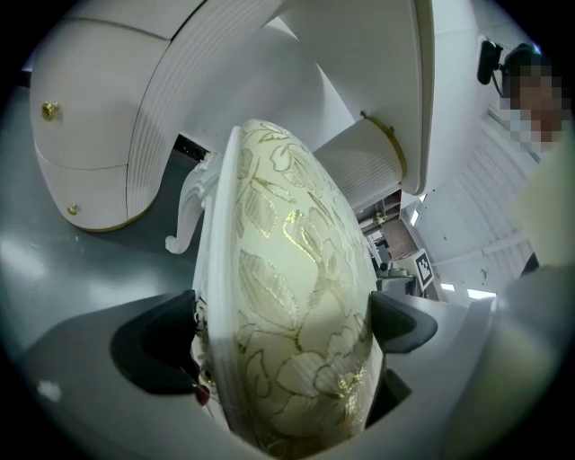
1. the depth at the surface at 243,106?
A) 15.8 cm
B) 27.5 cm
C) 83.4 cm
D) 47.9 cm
D
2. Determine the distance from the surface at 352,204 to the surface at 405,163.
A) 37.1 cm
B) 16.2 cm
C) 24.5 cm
C
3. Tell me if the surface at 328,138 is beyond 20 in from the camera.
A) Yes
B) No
A
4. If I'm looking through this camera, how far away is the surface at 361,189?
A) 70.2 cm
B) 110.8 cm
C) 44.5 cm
C
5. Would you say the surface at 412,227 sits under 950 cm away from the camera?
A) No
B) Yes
B
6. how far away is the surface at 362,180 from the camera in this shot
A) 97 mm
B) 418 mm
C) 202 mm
B
